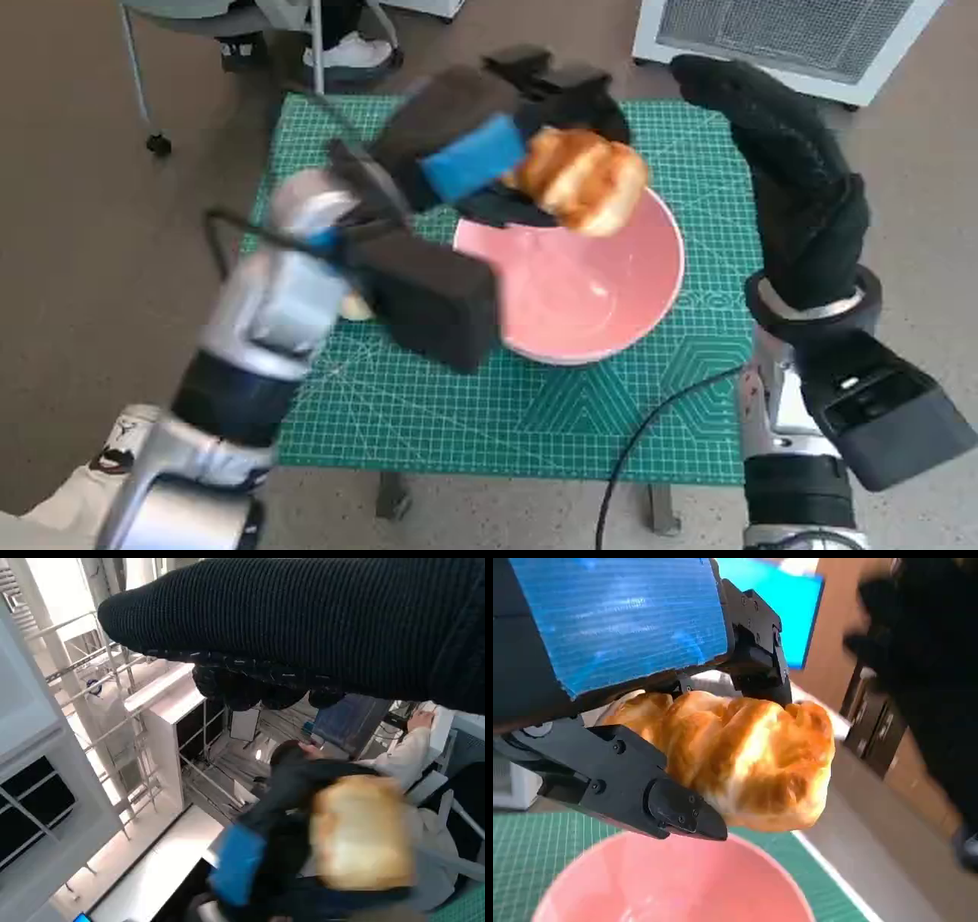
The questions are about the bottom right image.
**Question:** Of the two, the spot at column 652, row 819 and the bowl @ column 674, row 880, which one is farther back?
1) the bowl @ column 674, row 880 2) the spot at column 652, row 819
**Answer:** 1)

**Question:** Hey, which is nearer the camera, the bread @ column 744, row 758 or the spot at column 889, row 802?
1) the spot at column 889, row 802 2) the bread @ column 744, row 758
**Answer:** 2)

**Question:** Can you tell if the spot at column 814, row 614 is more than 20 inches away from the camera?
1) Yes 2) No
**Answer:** 1)

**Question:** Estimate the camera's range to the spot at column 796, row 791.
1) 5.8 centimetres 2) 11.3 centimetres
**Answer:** 2)

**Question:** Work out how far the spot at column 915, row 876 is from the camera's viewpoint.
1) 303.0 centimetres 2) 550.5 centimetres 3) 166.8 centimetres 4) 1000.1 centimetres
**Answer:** 3)

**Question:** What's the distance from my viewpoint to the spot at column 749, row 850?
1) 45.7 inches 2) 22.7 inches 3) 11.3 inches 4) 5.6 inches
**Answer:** 3)

